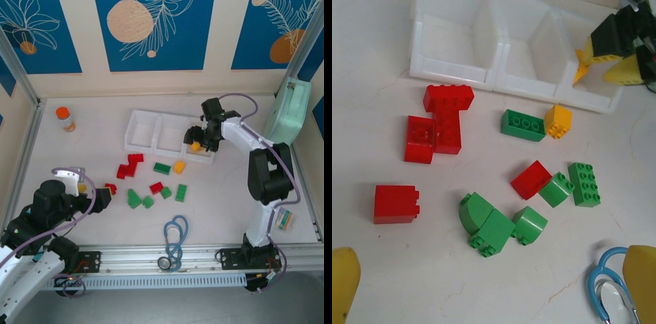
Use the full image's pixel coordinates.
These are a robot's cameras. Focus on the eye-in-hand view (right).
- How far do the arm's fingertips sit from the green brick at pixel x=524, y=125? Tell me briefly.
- Estimated at 31.1 cm.
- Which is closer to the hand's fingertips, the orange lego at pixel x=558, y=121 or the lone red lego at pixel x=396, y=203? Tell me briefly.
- The nearer one: the lone red lego.
